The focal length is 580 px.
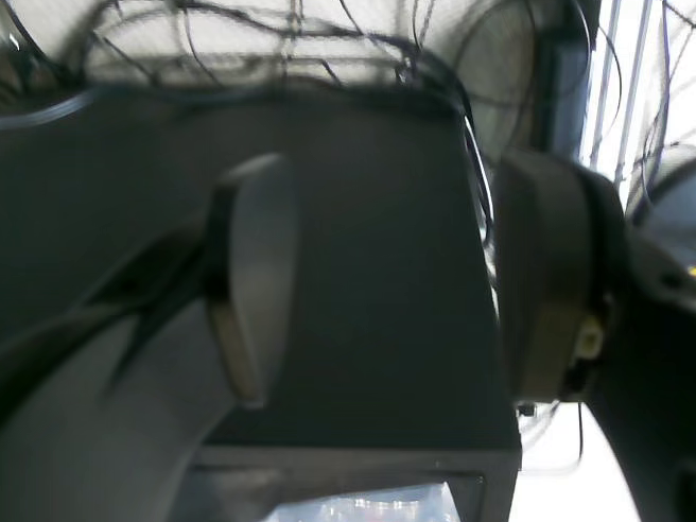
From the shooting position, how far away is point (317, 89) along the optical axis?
63.3 centimetres

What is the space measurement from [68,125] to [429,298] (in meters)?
0.409

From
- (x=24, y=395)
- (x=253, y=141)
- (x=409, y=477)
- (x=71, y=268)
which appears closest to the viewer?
(x=24, y=395)

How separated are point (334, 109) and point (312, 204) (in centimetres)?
20.4

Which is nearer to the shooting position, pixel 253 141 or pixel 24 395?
pixel 24 395

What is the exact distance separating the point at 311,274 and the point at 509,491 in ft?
0.521

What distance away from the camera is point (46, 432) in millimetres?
67

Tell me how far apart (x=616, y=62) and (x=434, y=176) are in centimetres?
29.5

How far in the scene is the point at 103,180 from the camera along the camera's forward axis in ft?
1.491

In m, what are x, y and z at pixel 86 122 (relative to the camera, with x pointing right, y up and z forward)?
(-0.242, 0.131, 0.562)

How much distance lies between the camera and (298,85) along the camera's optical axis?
2.098 feet

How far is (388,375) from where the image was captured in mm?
272

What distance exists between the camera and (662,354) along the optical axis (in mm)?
76

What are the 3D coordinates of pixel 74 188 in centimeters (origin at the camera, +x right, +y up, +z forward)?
(-19.9, 5.5, 44.6)

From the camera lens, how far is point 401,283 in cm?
32.8

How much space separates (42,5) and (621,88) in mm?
633

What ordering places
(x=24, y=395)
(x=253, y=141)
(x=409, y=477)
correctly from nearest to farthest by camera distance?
(x=24, y=395), (x=409, y=477), (x=253, y=141)

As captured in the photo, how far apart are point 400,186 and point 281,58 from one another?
28.9 centimetres

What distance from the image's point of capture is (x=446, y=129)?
0.516 metres

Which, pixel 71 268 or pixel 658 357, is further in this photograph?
pixel 71 268

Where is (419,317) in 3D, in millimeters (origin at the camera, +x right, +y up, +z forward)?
(38, -29, 302)

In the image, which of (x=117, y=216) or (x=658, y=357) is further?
(x=117, y=216)

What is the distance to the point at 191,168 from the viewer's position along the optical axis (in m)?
0.466
